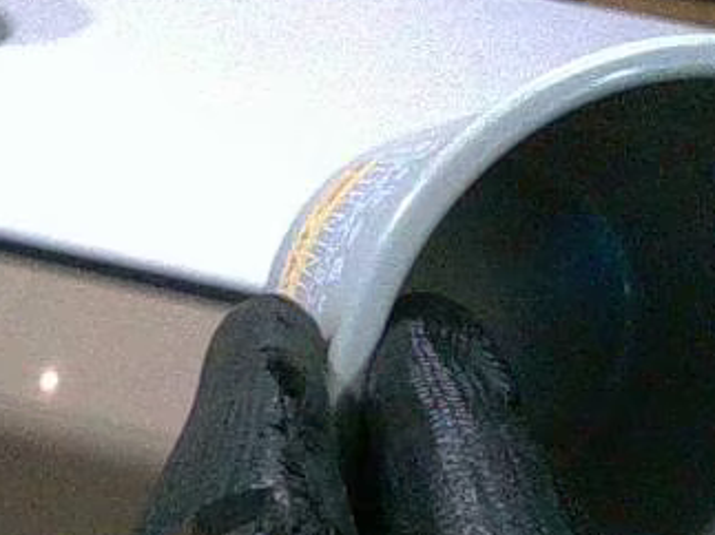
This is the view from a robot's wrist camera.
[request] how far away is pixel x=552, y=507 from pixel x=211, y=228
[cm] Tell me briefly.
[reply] Approximately 36.8 centimetres.
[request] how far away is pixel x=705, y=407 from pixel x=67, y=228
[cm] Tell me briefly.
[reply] Approximately 31.8 centimetres.
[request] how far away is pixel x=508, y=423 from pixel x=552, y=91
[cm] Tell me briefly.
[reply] Approximately 3.5 centimetres.
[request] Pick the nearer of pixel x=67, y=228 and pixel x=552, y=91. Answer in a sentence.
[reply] That would be pixel x=552, y=91.
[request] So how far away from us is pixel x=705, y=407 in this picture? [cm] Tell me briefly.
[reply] Close to 13.9 centimetres.
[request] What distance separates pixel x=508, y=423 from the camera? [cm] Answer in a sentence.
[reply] It's 7.0 centimetres away.
